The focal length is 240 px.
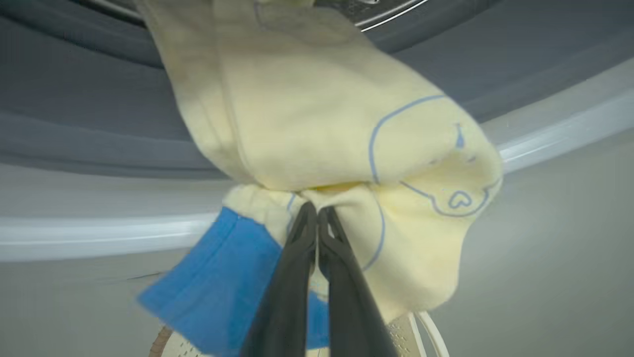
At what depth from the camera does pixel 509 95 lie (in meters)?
0.11

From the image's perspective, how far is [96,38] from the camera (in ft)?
0.40

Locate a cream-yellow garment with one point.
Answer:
(322,124)

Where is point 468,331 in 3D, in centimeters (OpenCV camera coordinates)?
(26.0, 26.9, 39.9)

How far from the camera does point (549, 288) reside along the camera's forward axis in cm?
44.0

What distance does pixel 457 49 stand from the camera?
0.14 metres

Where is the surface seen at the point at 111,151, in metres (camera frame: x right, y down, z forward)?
(-0.088, -0.009, 0.102)

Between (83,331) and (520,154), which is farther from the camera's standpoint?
(83,331)

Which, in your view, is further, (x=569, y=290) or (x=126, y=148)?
(x=569, y=290)

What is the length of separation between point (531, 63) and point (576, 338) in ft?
2.00

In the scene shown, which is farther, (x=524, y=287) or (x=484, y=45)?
(x=524, y=287)

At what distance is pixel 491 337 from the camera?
1.310ft

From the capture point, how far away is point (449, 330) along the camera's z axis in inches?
15.66

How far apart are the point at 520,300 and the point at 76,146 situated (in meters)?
0.63

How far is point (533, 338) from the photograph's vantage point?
405 mm

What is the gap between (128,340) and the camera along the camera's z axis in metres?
0.35

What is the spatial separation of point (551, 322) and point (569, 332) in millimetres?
43
